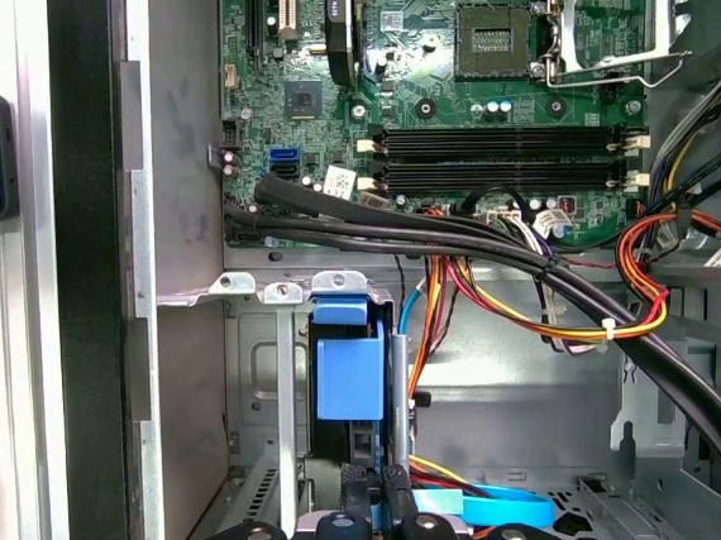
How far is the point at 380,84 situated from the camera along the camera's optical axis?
11.66 inches

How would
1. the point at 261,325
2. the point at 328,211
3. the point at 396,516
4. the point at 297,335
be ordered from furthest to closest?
the point at 261,325
the point at 328,211
the point at 297,335
the point at 396,516

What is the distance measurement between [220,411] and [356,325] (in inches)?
6.74

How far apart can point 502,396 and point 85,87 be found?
0.908 ft

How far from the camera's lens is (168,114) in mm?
228

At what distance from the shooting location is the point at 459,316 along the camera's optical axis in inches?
12.48

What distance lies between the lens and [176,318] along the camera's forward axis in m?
0.23

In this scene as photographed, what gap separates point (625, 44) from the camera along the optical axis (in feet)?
0.95

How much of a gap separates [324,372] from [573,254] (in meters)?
0.20

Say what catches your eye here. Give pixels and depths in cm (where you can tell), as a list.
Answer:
- flat blue cable (496, 505)
- green circuit board (445, 82): 29.6 cm

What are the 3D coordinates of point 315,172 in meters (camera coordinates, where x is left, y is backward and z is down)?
(0.027, -0.296, -0.057)

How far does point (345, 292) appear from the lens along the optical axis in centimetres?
15.7

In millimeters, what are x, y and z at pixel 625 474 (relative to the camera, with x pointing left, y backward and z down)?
(-166, -312, 129)

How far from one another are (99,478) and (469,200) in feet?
0.68

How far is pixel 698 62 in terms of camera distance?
0.27 meters

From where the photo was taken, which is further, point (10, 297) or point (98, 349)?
point (10, 297)

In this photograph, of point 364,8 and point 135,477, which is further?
point 364,8

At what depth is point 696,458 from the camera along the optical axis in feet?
1.00
